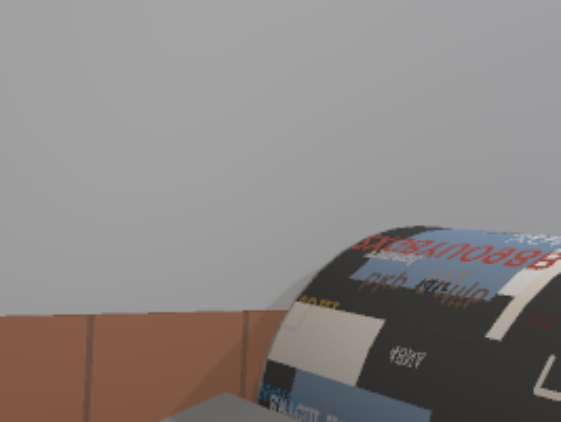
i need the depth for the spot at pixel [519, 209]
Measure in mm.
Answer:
About 227mm.
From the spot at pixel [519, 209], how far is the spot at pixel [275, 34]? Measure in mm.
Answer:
About 73mm.
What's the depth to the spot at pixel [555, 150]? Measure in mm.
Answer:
About 232mm.
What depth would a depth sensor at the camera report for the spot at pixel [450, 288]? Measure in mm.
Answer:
About 162mm.
